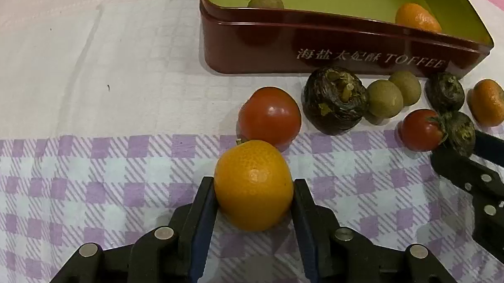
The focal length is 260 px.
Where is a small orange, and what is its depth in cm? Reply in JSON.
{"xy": [252, 175], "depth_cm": 10.0}
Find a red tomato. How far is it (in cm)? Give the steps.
Location: (271, 117)
Edge pixels: (242, 107), (300, 125)
Span in the image = √((300 − 242)² + (125 − 107)²) = 61 px
Actual span ≈ 3.0 cm
Distance = focal length × actual span / span in the image = 260 × 3.0 / 61 = 12.8 cm
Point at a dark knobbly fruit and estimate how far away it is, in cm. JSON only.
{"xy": [333, 95], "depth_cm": 13.4}
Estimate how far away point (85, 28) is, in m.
0.166
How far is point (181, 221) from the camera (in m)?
0.087
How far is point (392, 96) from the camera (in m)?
0.137
